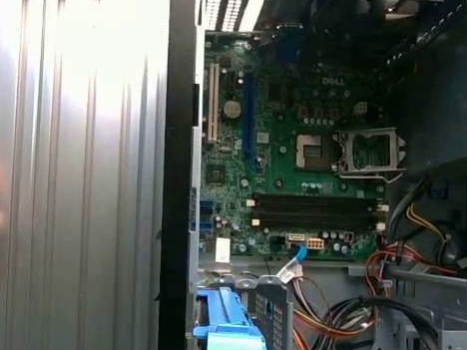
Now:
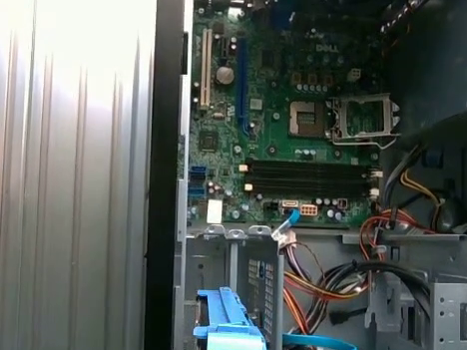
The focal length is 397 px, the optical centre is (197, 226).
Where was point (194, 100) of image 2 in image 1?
[202, 136]
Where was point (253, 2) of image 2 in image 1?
[260, 37]
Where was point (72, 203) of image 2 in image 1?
[80, 236]
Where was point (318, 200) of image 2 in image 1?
[325, 234]
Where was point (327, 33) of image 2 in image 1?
[333, 66]
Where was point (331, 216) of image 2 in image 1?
[338, 250]
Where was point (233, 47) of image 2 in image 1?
[240, 81]
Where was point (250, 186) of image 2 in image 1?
[258, 221]
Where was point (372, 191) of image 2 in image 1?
[378, 225]
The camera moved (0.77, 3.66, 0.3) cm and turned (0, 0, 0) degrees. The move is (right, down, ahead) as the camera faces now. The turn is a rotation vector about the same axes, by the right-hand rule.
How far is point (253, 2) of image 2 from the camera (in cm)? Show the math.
Same point in image 1: (260, 37)
Lens distortion: small
Without the rotation = (260, 37) rotated by (0, 0, 0) degrees = (260, 37)
Parallax in y = 37 - 2 = 35 px
Pixels from centre = 37 - 226 = -189 px
Depth = (focal length * move down - pixels from centre * move ahead) / parallax = (397 * 3.66 - (-189) * 0.3) / 35 = (1453.02 - (-56.7)) / 35 = 1509.72 / 35 = 43.1 cm
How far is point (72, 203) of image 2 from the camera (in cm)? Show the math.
Same point in image 1: (80, 236)
Lens distortion: small
Without the rotation = (80, 236) rotated by (0, 0, 0) degrees = (80, 236)
Parallax in y = 236 - 203 = 33 px
Pixels from centre = 236 - 226 = 10 px
Depth = (focal length * move down - pixels from centre * move ahead) / parallax = (397 * 3.66 - 10 * 0.3) / 33 = (1453.02 - 3) / 33 = 1450.02 / 33 = 43.9 cm
